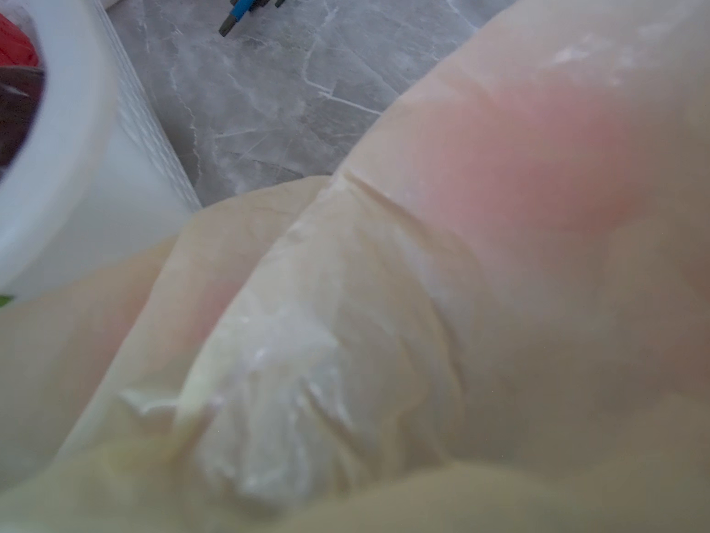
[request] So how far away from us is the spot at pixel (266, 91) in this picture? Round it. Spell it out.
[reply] Eight inches
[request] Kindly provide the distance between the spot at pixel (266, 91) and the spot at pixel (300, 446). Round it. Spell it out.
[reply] Eight inches
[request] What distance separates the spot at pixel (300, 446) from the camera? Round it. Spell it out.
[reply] Four inches
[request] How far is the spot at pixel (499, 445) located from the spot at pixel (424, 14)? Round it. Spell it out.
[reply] Nine inches
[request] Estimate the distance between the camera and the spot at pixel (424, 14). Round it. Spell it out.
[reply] Eight inches
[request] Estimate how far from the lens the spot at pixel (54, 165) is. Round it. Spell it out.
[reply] Three inches
